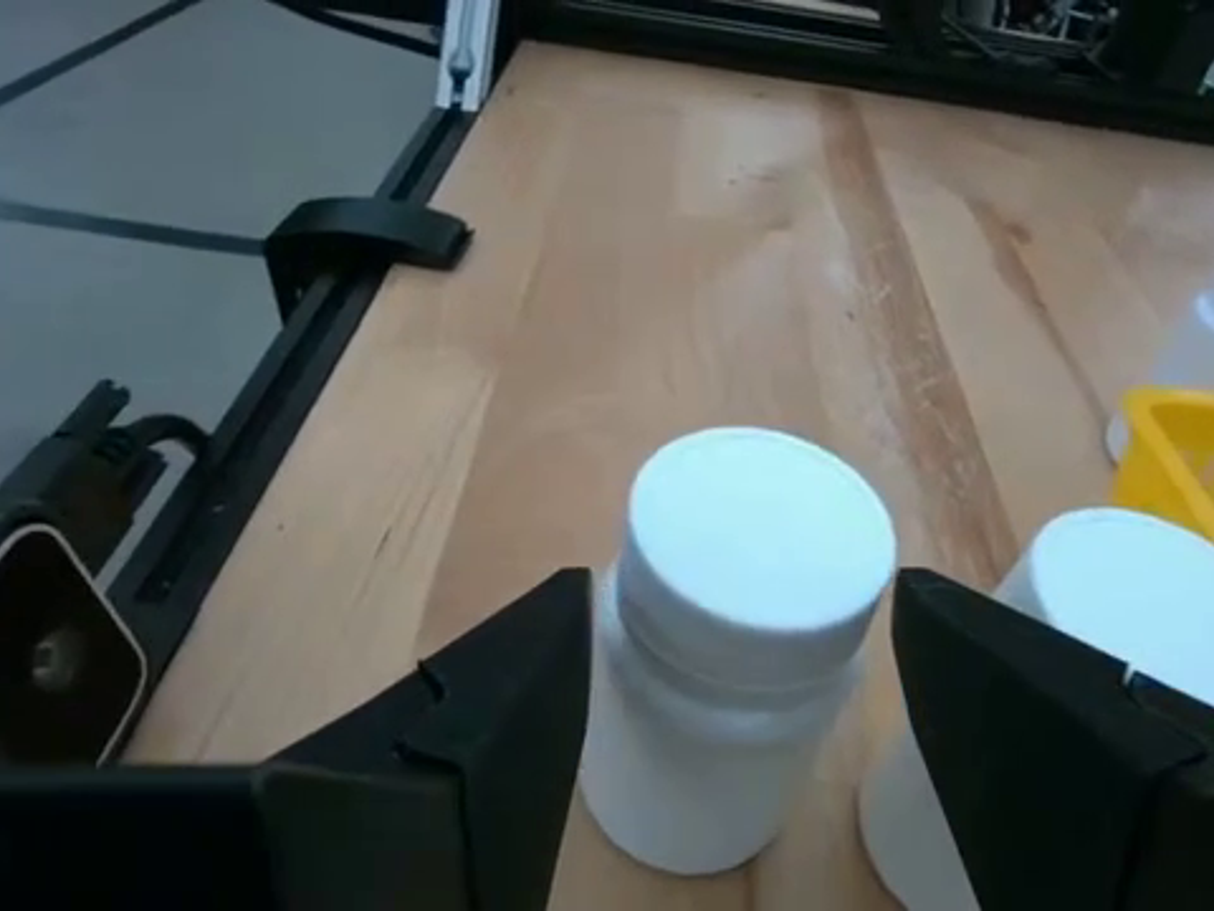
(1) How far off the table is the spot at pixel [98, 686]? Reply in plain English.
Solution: The spot at pixel [98, 686] is 0.021 m above the table.
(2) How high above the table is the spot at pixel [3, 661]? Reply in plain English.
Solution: The spot at pixel [3, 661] is 0.040 m above the table.
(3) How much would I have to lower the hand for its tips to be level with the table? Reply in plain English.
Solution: The fingertips are 0.062 m off the table.
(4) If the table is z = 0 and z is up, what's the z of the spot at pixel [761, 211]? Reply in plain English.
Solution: Relative to the table, the height of the spot at pixel [761, 211] is 0.000 m.
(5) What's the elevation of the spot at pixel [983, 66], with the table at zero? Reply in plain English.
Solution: Relative to the table, the height of the spot at pixel [983, 66] is 0.020 m.
